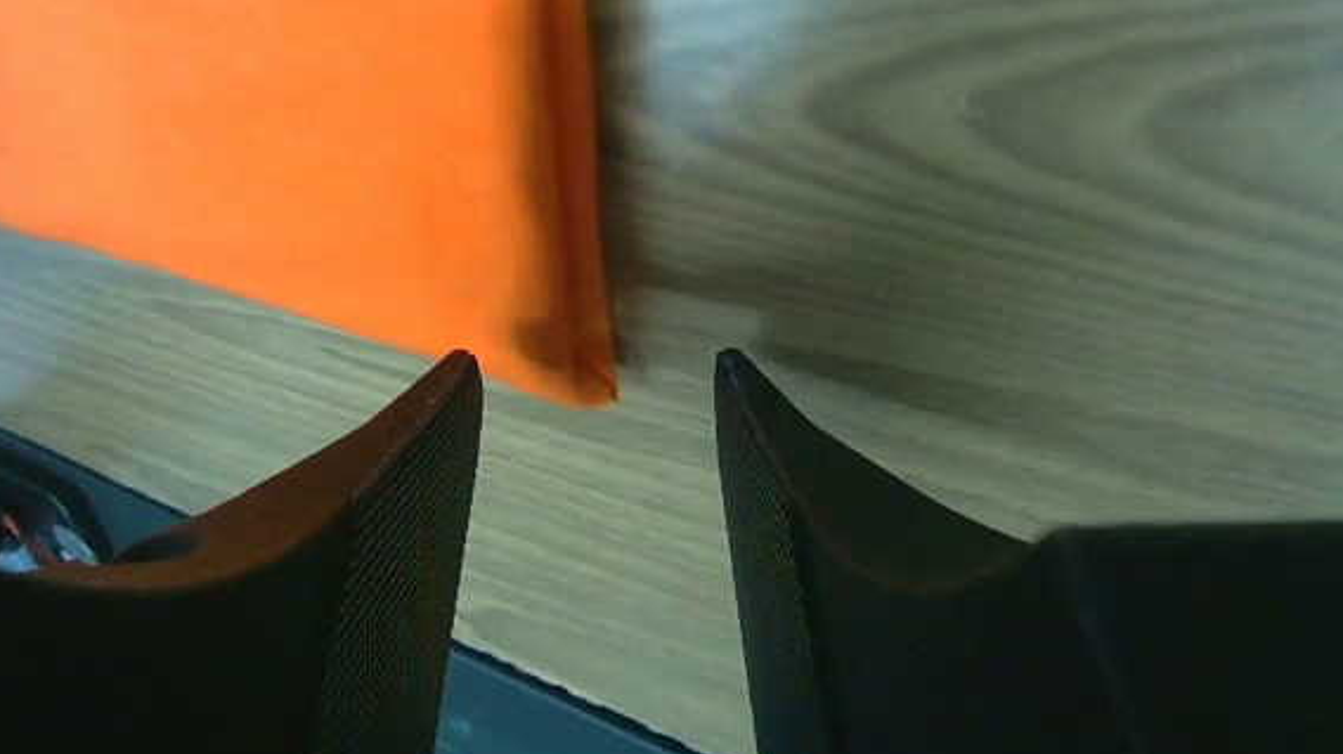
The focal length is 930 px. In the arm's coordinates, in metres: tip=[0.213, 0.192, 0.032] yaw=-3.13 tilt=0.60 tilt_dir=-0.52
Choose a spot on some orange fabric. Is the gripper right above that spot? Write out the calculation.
Orange fabric: pixel (228, 5)
Spot straight below the gripper: (649, 308)
Offset right in the image ≈ -0.073 m
Offset up in the image ≈ 0.047 m
Image right, in the arm's axes = (cos(yaw), sin(yaw)) = (cos(-3.13), sin(-3.13)) = (-1.000, -0.012)
Image up, in the arm's axes = (-sin(yaw), cos(yaw)) = (0.012, -1.000)
Move = offset right × image right + offset up × image up = -0.073 × (-1.000, -0.012) + 0.047 × (0.012, -1.000) = (0.074, -0.046) m
New position = tip + move = (0.213, 0.192) + (0.074, -0.046) = (0.287, 0.146) m
Distance to move = √(0.074² + (-0.046)²) = 0.087 m
Lined up (within 0.02 m)? 0.087 ≥ 0.02, so no
